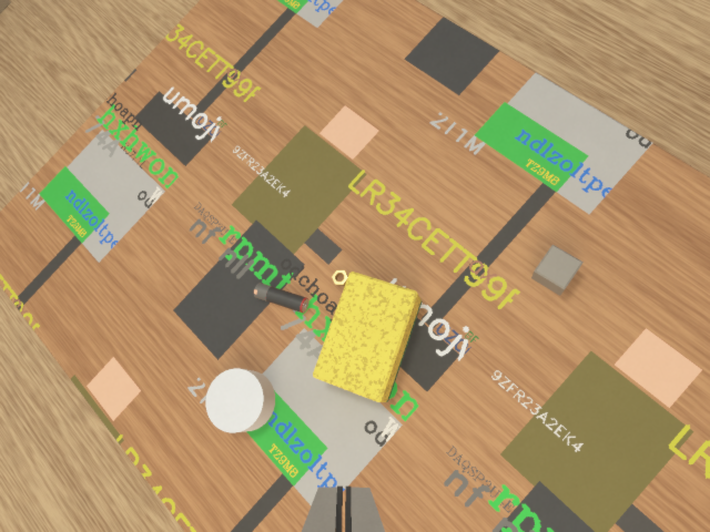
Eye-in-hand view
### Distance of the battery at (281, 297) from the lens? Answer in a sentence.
The battery at (281, 297) has a depth from the camera of 472 millimetres.

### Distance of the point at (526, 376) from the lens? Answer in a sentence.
The point at (526, 376) has a depth from the camera of 421 millimetres.

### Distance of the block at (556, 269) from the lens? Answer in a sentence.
The block at (556, 269) has a depth from the camera of 411 millimetres.

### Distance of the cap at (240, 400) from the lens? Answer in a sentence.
The cap at (240, 400) has a depth from the camera of 442 millimetres.

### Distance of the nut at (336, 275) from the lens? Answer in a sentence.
The nut at (336, 275) has a depth from the camera of 476 millimetres.

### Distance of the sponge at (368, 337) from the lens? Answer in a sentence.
The sponge at (368, 337) has a depth from the camera of 422 millimetres.

